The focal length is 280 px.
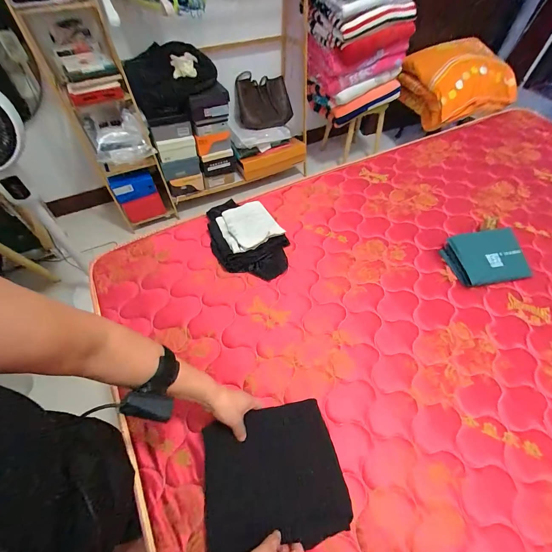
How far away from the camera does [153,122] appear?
144.7cm

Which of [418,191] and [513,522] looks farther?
[418,191]

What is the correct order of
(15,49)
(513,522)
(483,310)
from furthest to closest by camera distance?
1. (15,49)
2. (483,310)
3. (513,522)

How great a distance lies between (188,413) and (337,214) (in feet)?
2.324

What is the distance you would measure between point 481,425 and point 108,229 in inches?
78.18

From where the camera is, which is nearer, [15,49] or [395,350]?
[395,350]

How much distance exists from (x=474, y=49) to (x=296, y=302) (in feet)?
7.058

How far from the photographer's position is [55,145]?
1.533 m

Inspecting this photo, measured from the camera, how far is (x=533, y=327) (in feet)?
2.325

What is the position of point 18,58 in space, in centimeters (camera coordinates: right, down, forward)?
(-149.6, -126.6, 164.8)

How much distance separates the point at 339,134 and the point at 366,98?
48.7 cm

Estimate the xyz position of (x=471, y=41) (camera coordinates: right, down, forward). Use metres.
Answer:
(1.238, -1.480, 1.790)

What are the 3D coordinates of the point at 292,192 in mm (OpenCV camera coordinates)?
(58, -299, 1008)

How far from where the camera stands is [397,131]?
2.415 meters

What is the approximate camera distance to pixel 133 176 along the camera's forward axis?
157.4 centimetres

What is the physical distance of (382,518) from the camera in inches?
19.74

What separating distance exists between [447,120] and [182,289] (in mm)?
2146

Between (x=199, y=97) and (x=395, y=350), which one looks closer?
(x=395, y=350)

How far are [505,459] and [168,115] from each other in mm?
1780

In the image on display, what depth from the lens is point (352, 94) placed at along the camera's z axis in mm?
1743

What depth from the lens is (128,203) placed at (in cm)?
168.7

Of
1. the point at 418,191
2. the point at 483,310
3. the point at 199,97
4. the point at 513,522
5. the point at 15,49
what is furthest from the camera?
the point at 15,49

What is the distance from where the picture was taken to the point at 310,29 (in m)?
1.636
